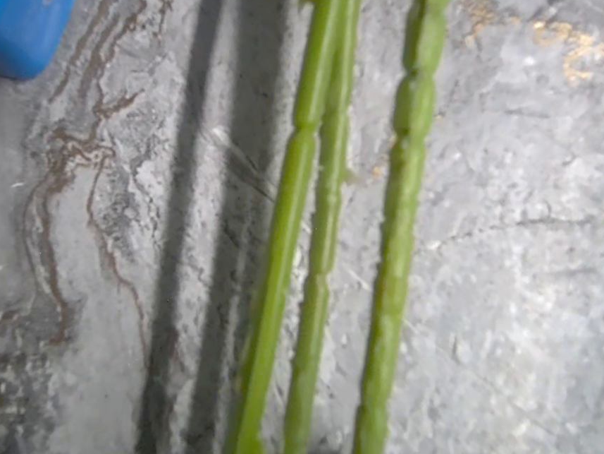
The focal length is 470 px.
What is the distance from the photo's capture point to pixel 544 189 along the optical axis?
11.1 cm

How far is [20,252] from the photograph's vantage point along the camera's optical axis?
3.79 inches

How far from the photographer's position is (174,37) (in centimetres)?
9.8

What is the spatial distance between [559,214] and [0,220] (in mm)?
120

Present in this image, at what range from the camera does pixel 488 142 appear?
0.109m

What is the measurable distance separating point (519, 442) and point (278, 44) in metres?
0.093

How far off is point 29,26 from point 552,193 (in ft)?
0.362

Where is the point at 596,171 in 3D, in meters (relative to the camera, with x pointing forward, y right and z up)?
(0.112, 0.058, 0.011)

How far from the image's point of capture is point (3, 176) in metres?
0.095

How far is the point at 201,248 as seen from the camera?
0.102 meters

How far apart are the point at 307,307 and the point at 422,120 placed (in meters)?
0.044

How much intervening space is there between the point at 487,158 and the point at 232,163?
0.053m

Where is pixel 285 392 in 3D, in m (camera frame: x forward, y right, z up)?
(0.107, -0.005, -0.033)

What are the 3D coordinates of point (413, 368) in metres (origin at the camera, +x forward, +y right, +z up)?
(0.110, 0.022, -0.028)

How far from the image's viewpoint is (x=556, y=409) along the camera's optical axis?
0.376ft

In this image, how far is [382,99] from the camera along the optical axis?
0.344ft

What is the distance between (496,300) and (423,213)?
23mm

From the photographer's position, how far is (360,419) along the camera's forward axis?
10.4 cm
